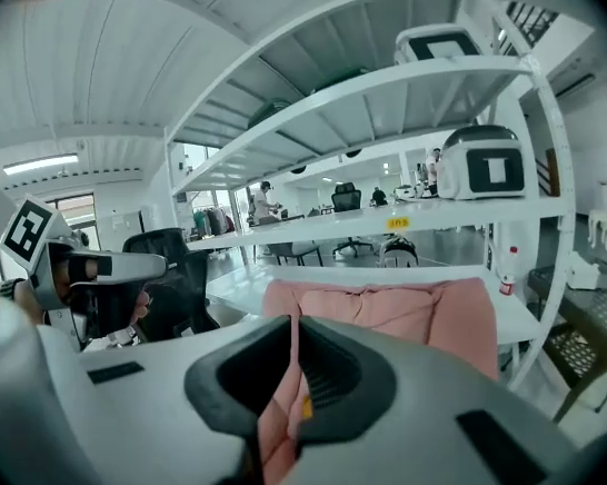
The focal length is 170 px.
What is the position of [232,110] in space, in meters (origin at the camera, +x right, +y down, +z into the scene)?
(-0.464, -0.878, 0.881)

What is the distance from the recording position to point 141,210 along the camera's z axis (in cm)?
284.0

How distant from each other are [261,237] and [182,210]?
4355 millimetres

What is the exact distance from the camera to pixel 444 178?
499 millimetres

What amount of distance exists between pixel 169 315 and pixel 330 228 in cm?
84.2

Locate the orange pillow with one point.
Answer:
[306,407]

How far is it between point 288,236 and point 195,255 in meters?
0.529

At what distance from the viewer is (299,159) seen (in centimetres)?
107.2

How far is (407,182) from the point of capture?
4487 mm

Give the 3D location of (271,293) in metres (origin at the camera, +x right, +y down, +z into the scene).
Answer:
(-0.103, 0.168, 0.535)

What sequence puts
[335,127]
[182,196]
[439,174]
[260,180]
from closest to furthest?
[439,174]
[335,127]
[260,180]
[182,196]

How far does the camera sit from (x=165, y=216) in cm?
335.6

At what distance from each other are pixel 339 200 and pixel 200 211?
376.2cm

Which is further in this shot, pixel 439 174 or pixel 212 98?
pixel 212 98

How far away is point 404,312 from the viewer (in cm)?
36.7

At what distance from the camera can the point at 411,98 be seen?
0.430 m

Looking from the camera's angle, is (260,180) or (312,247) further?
(312,247)

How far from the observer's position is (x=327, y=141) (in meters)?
0.819
